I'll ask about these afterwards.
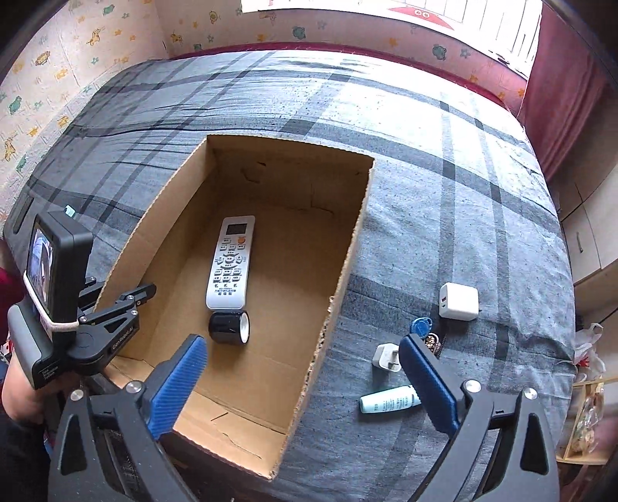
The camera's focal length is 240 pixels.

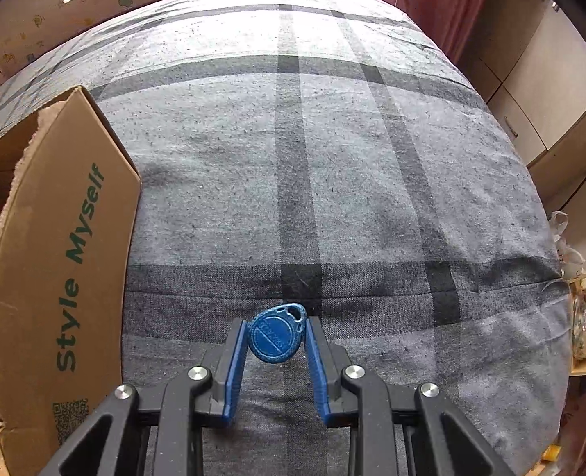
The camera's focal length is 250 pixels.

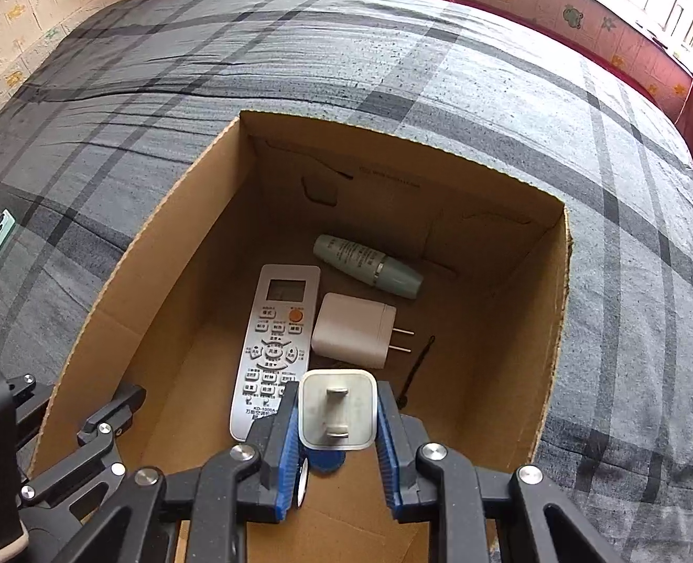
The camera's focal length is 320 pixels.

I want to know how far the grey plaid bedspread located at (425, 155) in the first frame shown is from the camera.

Somewhere near 382 millimeters.

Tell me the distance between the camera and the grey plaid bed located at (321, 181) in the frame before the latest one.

I'd say 206 millimeters.

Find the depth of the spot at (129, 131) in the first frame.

It's 489 millimeters away.

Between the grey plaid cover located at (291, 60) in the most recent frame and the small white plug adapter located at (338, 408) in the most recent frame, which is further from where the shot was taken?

I think the grey plaid cover.

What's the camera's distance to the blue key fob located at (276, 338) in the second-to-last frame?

It's 112 millimeters away.

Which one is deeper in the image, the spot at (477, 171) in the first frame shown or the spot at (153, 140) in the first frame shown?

Looks like the spot at (153, 140) in the first frame shown.

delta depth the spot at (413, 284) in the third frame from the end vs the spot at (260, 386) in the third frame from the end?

Close to 43 millimeters.

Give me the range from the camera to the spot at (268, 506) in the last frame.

Roughly 58 millimeters.

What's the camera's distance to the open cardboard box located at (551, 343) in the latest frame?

It's about 124 millimeters away.

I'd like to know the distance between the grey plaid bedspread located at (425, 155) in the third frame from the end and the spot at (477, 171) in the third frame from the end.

I get 127 millimeters.

